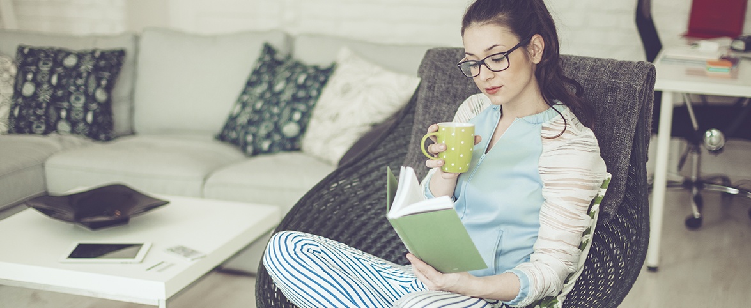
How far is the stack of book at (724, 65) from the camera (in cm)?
231.2
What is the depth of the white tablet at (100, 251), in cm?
168.3
